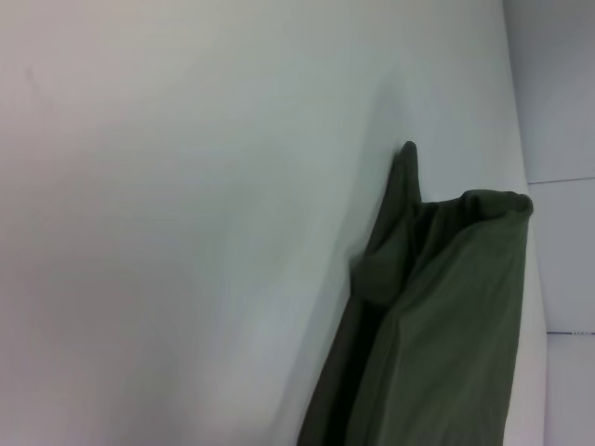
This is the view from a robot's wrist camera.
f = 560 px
Looking at point (217, 380) and point (84, 71), what sits nearer the lens is point (84, 71).
The segment joining point (84, 71) and point (356, 67) has a length of 18 cm.
From the viewpoint of this photo, point (356, 67) is 28 cm away.
The depth at point (535, 223) is 105 cm.
A string stretched from point (535, 223) to point (336, 280) would measure 92 cm.
The estimated depth of point (34, 272) from the camera is 11 cm.
